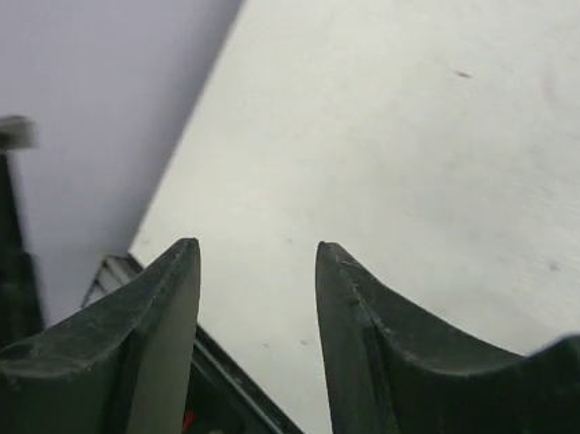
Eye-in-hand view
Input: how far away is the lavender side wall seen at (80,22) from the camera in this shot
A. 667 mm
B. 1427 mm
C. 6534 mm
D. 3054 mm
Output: A
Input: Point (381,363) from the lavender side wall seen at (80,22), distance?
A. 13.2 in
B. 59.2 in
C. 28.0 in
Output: C
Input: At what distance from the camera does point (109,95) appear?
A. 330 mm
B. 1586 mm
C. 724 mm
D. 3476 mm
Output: C
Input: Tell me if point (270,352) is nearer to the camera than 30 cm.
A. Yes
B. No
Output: B
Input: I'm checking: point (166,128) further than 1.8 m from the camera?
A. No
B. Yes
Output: A
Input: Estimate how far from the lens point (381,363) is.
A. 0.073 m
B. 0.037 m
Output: A
